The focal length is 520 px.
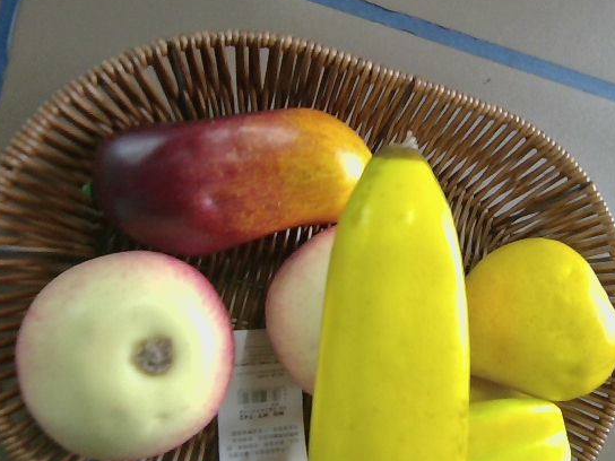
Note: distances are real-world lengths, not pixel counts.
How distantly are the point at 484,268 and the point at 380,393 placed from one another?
0.505ft

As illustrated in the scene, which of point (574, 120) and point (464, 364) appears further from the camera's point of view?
point (574, 120)

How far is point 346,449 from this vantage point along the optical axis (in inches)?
4.62

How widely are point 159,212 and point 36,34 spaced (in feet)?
0.388

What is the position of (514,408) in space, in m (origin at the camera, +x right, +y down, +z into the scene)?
(0.093, 0.080, 0.231)

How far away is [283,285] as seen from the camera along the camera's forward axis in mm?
219

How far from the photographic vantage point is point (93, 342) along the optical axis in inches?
7.10

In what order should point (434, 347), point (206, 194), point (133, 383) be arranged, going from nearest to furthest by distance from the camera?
point (434, 347) < point (133, 383) < point (206, 194)

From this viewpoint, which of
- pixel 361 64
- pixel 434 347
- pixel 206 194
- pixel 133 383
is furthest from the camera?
pixel 361 64

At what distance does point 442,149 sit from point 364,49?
0.070 metres

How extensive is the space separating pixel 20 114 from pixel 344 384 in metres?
0.212

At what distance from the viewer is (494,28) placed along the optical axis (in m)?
0.296

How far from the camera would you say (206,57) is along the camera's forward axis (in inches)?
8.88

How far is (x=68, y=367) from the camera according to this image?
0.180m

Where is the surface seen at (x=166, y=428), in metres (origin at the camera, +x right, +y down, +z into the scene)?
(-0.050, 0.071, 0.189)

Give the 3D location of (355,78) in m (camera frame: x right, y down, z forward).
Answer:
(0.022, -0.070, 0.239)

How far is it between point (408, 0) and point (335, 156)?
0.406 feet

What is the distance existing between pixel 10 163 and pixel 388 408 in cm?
17.6

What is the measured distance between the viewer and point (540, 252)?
0.781 feet

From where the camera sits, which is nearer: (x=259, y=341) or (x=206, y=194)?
(x=206, y=194)

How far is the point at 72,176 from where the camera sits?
0.754 feet

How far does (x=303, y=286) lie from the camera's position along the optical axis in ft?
0.689

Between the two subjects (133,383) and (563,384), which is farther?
(563,384)
